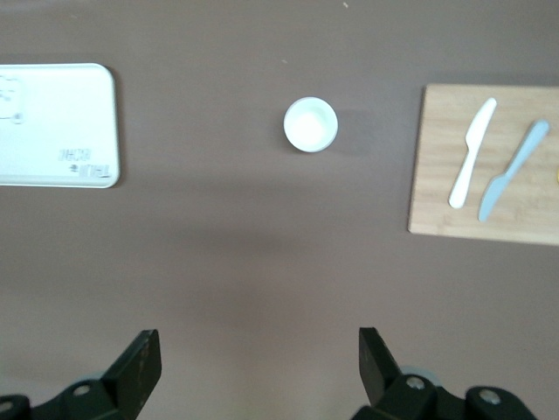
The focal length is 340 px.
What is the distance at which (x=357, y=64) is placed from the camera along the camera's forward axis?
21.34 inches

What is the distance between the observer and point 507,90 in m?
0.510

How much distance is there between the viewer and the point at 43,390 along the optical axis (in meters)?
0.736

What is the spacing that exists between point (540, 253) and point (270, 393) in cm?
54.7

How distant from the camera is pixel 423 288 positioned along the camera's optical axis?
58.9 centimetres

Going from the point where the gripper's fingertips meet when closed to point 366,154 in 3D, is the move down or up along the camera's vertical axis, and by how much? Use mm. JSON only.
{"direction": "up", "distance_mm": 155}

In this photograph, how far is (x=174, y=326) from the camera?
66.7 cm

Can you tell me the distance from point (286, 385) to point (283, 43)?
0.624 m

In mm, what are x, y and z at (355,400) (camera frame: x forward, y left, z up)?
(644, -141, -362)

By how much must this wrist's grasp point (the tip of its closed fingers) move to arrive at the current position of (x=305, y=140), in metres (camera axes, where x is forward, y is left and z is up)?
(0.348, -0.046, 0.167)

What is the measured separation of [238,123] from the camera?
1.914 feet

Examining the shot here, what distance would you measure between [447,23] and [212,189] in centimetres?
46.4

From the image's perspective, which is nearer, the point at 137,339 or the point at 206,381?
the point at 137,339

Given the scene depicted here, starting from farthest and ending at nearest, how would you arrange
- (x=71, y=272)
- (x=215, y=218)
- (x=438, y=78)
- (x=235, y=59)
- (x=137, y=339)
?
1. (x=71, y=272)
2. (x=215, y=218)
3. (x=235, y=59)
4. (x=438, y=78)
5. (x=137, y=339)

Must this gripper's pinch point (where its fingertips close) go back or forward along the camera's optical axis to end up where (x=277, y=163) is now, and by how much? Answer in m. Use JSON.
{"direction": "forward", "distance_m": 0.422}

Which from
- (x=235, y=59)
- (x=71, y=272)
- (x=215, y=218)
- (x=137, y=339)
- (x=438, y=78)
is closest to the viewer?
(x=137, y=339)

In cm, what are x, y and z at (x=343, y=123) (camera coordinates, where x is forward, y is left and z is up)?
(56.0, -10.3, 14.5)

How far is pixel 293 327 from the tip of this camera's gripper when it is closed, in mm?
497

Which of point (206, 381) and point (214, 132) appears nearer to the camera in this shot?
point (214, 132)

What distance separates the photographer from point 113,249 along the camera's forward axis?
65.5 cm

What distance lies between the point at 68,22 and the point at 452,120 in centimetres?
67.3

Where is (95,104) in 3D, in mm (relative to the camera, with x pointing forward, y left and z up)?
(606, 336, 193)

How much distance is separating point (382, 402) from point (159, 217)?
59.6cm

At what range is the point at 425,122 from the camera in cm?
53.2

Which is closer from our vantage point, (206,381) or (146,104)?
(146,104)

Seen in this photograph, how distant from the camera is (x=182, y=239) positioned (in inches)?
24.91

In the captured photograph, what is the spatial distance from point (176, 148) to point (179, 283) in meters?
0.256
